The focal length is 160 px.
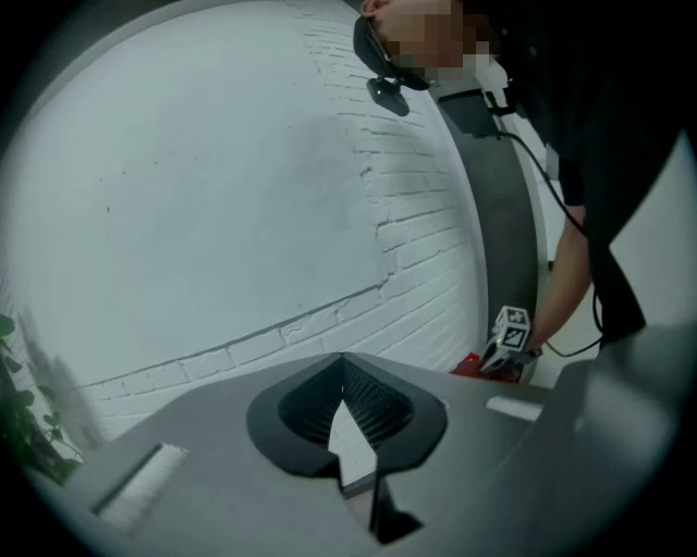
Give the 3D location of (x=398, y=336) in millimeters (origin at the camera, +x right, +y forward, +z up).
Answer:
(130, 406, -156)

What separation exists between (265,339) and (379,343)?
0.859ft

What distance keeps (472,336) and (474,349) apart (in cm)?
8.3

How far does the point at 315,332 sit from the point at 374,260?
203 mm

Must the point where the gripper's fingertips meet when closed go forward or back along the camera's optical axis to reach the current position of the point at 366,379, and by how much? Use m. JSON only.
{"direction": "back", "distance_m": 0.031}

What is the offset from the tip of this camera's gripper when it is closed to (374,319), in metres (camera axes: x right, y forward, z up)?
(0.053, 0.267, -0.046)

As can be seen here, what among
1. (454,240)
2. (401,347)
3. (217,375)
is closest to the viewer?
(217,375)

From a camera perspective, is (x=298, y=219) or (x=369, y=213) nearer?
(x=298, y=219)

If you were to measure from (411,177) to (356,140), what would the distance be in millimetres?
177

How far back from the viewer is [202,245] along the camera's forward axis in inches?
9.50

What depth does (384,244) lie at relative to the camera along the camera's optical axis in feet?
1.234

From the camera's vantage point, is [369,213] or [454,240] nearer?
[369,213]

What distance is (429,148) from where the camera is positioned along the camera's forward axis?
1.408 feet

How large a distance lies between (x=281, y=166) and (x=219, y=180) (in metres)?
0.125

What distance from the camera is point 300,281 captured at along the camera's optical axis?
1.024 feet

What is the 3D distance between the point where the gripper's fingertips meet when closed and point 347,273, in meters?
0.244

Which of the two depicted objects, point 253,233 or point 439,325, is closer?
point 253,233

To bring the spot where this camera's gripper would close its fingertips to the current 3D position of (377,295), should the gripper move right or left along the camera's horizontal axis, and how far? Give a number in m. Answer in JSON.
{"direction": "right", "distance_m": 0.060}

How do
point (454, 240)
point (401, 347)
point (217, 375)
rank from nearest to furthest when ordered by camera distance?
point (217, 375)
point (401, 347)
point (454, 240)

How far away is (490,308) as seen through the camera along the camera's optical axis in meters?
0.575

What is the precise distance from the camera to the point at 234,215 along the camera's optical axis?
0.260 metres

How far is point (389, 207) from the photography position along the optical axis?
377mm

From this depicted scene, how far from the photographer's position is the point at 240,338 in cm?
27.6

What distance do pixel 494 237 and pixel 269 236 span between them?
72.8 centimetres

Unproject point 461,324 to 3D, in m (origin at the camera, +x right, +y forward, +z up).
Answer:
(0.404, 0.510, -0.171)

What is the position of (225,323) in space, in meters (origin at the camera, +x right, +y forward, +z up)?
(-0.232, 0.265, -0.089)

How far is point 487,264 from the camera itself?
543 mm
